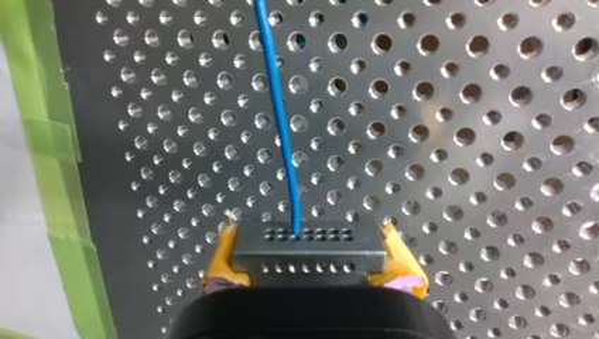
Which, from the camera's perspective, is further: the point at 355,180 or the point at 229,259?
the point at 355,180

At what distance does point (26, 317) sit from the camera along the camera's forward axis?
15.12 inches

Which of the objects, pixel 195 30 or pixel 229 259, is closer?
pixel 229 259

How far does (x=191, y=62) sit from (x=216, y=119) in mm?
32

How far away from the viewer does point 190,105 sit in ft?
0.77

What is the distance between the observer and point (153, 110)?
0.800 feet

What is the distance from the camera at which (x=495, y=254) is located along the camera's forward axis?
0.22 m

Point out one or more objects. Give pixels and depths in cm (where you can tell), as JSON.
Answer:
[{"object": "blue cable", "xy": [279, 120]}, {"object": "perforated table", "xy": [458, 141], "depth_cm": 20.0}]

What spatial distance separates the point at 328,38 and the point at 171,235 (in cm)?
16.4

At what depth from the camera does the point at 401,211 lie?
22.2cm

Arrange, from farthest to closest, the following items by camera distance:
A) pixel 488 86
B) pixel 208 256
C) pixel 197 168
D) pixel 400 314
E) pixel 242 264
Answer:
pixel 208 256
pixel 197 168
pixel 488 86
pixel 242 264
pixel 400 314

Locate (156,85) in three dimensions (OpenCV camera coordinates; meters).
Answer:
(-0.080, -0.053, 0.236)

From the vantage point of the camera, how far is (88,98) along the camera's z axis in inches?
10.01

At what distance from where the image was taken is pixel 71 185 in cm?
29.0

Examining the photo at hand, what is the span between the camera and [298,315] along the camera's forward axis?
3.06 inches

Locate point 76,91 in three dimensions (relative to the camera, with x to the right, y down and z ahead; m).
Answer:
(-0.134, -0.054, 0.255)

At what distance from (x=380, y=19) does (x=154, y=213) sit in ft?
0.60

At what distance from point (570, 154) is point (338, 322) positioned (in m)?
0.16
